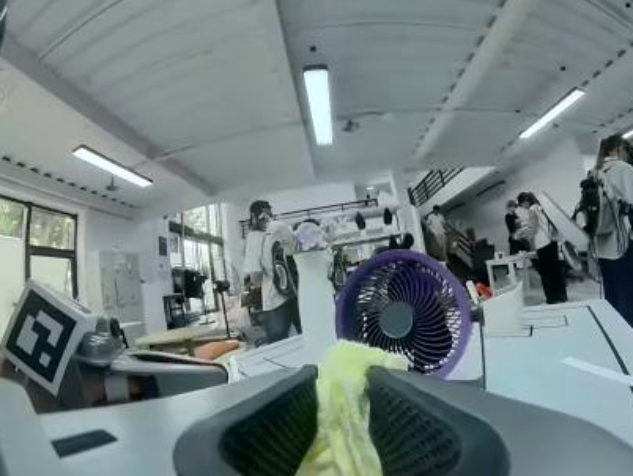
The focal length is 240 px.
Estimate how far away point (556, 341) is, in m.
0.308
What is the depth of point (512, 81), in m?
2.243
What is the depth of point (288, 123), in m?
2.682
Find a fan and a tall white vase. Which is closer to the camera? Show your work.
Fan: at (403, 303), depth: about 24.3 cm
Tall white vase: at (315, 298), depth: about 54.7 cm
Depths: 24.3 < 54.7
Answer: fan
